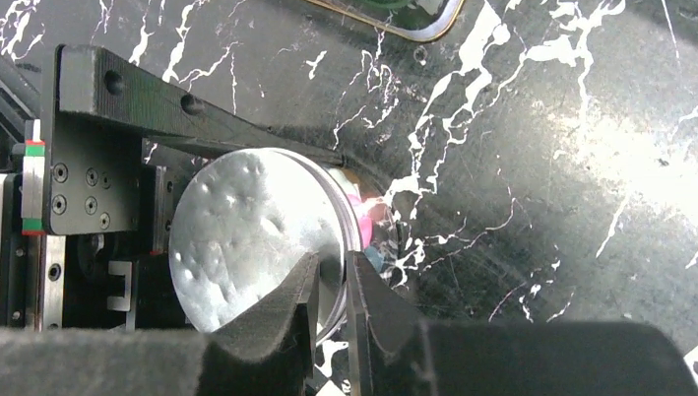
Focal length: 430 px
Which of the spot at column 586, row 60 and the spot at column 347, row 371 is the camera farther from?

spot at column 347, row 371

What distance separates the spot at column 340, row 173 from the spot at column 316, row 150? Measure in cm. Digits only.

3

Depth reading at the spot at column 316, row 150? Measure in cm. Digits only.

22

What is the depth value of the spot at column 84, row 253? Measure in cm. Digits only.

16

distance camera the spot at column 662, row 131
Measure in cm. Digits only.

17

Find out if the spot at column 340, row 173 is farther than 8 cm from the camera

yes

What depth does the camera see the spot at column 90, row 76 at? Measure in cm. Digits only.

13

